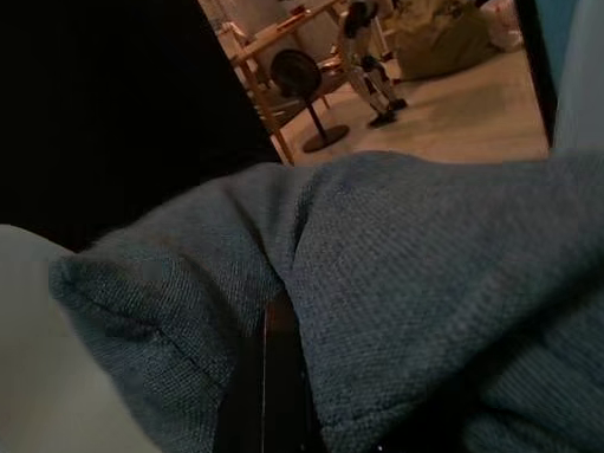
Say which is nearer to the lens: the point at 64,282 or the point at 469,271. Return JSON. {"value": "point at 469,271"}
What's the distance from my viewpoint to the pillow at 430,277, in centimetres? A rough figure will do. Return JSON. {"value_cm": 7}
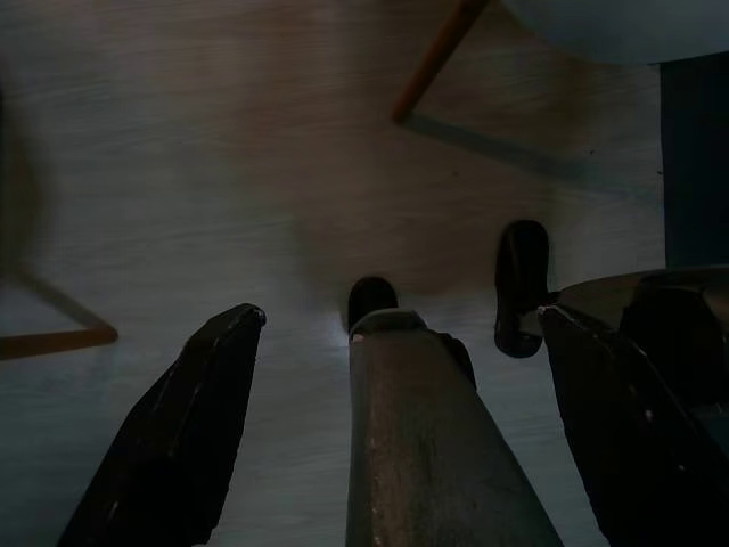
Say which is nearer to the lens: the point at 198,386 or the point at 475,261. Return JSON. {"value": "point at 198,386"}
What's the distance from my viewpoint to the point at 546,275, in centimetres? A rough figure will do. Return JSON. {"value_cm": 65}
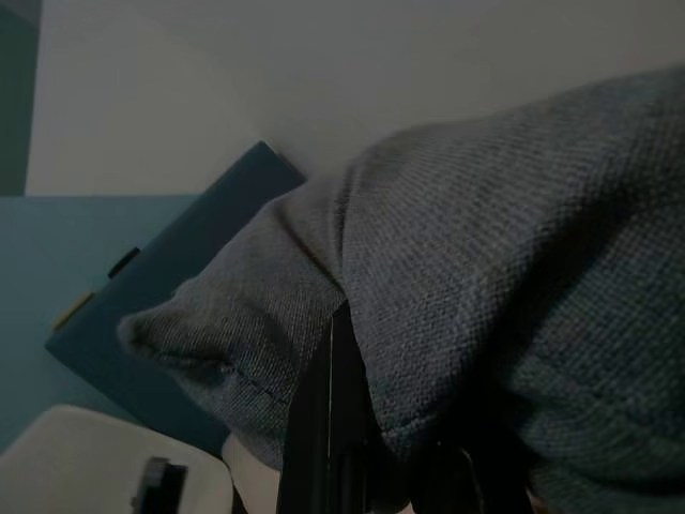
What's the distance from my viewpoint to the grey knit fabric at 503,280, in centimetres? A rough figure will do. Return JSON. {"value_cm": 6}
